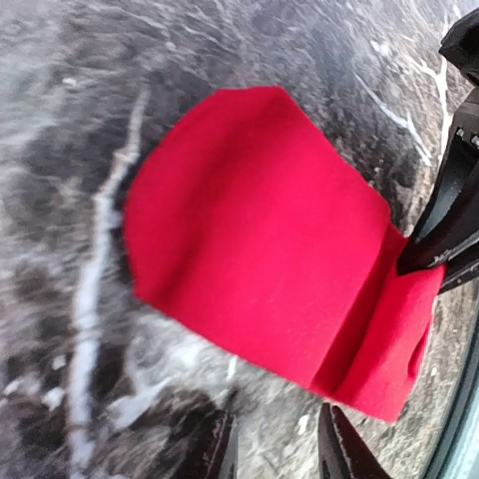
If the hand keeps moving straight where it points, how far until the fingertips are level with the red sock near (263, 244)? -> About 3.1 centimeters along the axis.
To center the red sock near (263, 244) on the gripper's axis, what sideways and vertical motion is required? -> It's 0.4 centimeters to the left and 4.2 centimeters up in the gripper's frame.
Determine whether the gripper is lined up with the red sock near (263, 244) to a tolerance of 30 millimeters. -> no
